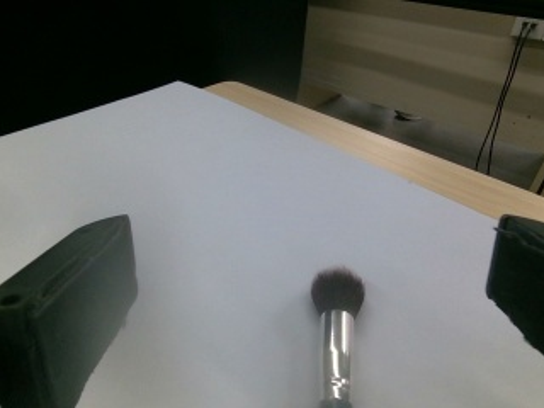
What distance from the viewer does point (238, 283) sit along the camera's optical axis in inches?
10.20

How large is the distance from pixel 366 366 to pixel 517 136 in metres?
1.370

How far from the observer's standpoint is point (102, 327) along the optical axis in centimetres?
7.4

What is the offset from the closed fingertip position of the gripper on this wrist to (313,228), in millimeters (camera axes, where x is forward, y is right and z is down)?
(191, 24, 14)

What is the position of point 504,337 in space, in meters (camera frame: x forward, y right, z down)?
(0.223, 0.143, 0.082)

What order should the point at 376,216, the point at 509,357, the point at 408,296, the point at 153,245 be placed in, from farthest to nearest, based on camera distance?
the point at 376,216
the point at 153,245
the point at 408,296
the point at 509,357

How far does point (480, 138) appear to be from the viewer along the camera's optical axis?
4.557 ft

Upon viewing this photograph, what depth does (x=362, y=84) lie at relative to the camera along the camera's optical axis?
1566mm

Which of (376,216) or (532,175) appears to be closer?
(376,216)

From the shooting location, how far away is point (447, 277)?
26.0 centimetres

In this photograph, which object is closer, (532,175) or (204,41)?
(204,41)

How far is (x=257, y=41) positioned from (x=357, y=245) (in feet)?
3.355

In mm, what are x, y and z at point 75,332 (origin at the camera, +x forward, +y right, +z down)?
(66, -35, 23)

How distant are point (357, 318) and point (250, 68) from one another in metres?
1.075

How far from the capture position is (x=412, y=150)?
44.4 cm

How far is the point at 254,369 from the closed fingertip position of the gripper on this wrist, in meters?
0.132

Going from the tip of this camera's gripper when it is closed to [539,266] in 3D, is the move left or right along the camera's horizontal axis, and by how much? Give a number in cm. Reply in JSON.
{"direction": "right", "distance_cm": 3.9}

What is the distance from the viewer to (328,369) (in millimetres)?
194

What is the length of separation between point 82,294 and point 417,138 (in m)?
1.843

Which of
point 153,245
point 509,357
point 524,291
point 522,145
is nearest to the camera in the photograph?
point 524,291

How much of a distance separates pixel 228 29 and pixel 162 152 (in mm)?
782

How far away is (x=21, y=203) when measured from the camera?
0.332 m

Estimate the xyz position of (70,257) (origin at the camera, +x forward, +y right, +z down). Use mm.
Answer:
(69, -38, 10)

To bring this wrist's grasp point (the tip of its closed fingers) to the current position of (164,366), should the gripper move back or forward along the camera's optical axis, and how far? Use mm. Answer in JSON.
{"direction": "forward", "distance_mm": 99}

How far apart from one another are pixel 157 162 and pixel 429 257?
275 mm

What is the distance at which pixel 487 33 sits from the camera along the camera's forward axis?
46.05 inches

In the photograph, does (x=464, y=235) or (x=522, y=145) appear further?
(x=522, y=145)
